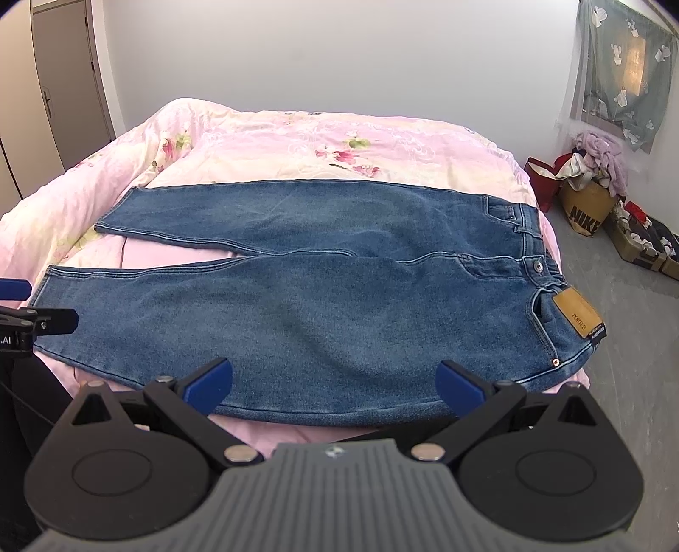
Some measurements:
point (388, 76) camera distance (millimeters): 1532
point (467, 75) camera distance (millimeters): 1449
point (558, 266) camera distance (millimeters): 486
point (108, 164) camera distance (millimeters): 639
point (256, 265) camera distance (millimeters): 458
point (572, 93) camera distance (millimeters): 1331
